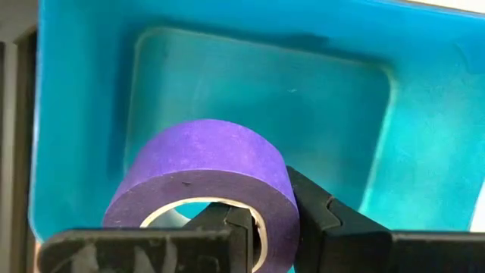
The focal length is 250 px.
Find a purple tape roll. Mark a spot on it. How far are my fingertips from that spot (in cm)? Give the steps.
Where the fingertips would meet: at (267, 181), depth ≈ 11.0 cm
Purple tape roll: at (208, 158), depth ≈ 6.6 cm
Ahead = object depth - fingertip depth = 6.6 - 11.0 = -4.4 cm
Right of the fingertips ≈ -2.0 cm
Down from the fingertips ≈ -1.4 cm
Total distance = √(ahead² + right² + down²) = √((-4.4)² + (-2.0)² + (-1.4)²) = 5.0 cm
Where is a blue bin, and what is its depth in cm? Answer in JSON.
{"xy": [349, 76], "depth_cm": 16.0}
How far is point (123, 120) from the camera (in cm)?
16.0
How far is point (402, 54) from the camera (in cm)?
13.2
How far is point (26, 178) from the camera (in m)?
0.16
